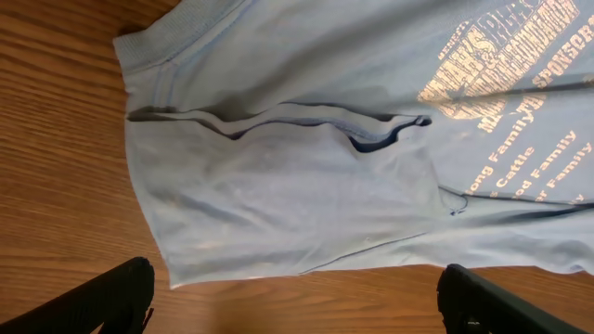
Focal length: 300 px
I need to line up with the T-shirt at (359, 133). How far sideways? Right by 1.6 inches.
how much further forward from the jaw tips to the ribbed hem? 3.8 inches.
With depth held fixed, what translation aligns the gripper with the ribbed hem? Left by 3.1 inches; up by 2.4 inches.
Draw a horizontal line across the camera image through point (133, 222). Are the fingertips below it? Yes.
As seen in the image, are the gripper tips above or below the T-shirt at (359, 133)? Below.
